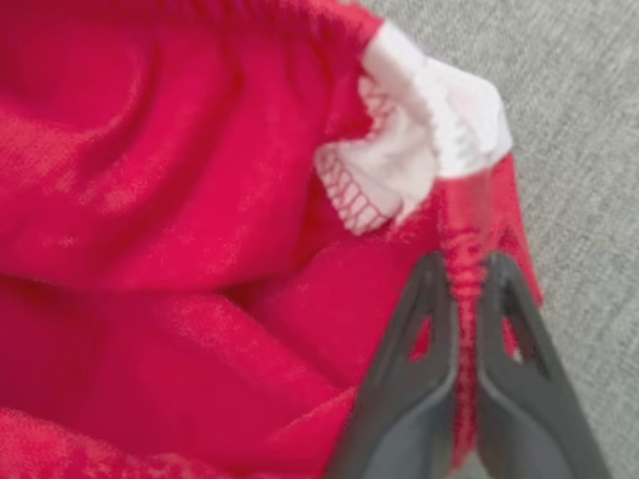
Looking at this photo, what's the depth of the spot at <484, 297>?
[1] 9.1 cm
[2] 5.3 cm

[1]

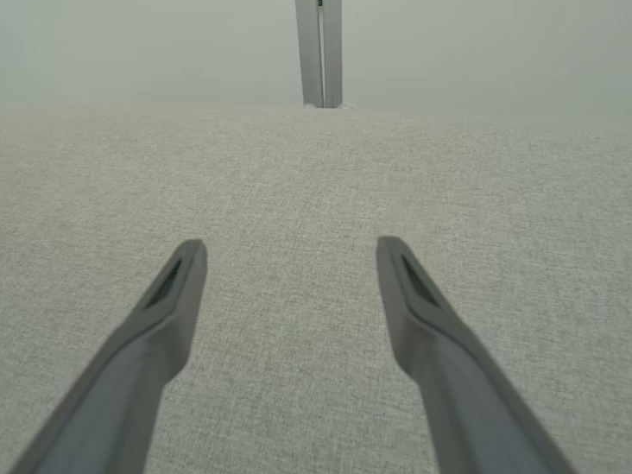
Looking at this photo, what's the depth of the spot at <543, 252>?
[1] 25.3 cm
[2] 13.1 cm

[1]

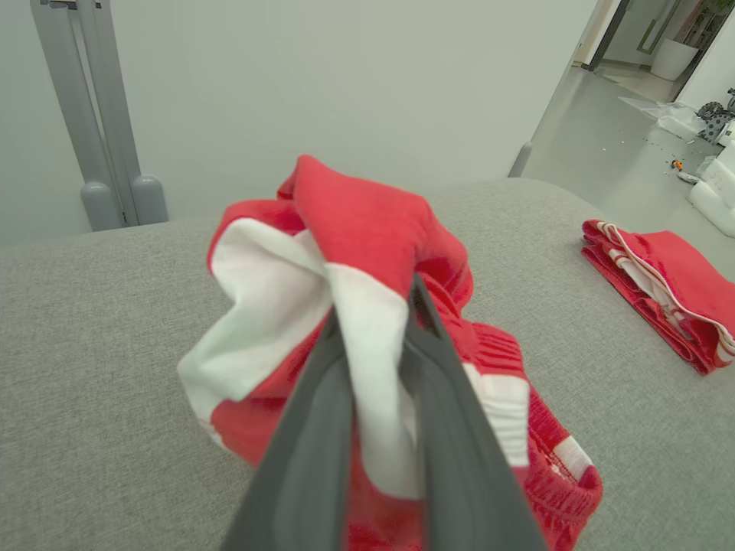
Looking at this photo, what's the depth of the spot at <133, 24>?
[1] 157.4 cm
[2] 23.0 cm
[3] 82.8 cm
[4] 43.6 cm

[4]

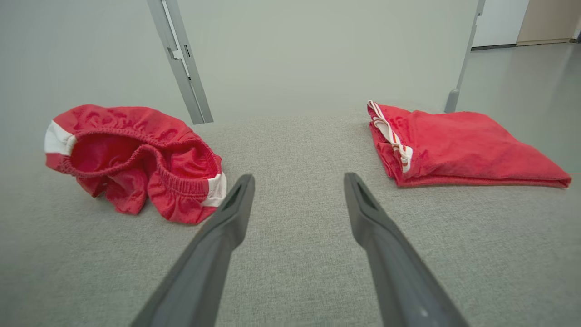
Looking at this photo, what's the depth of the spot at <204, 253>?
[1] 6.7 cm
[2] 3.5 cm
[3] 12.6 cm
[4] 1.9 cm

[1]

